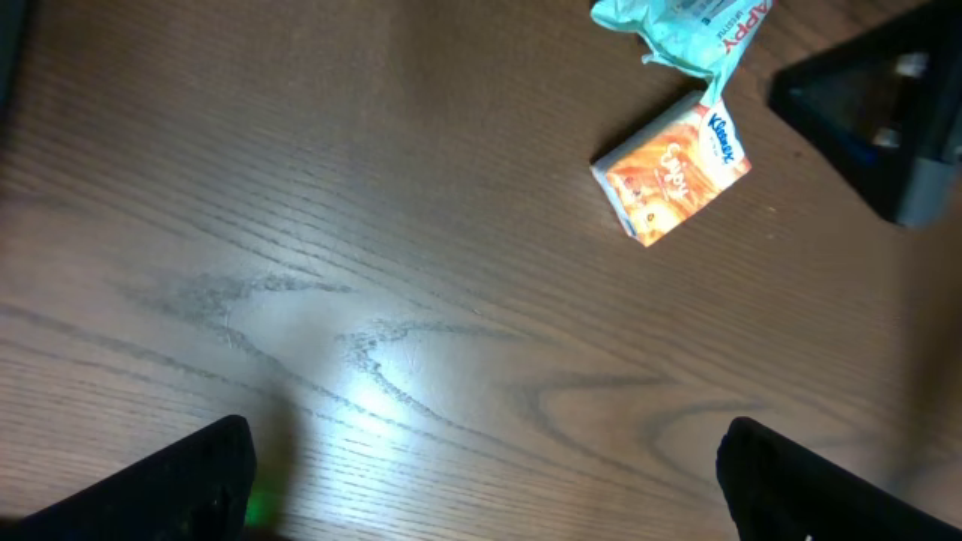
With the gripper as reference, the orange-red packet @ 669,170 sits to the right.
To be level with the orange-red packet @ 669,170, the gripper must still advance 0.18 meters.
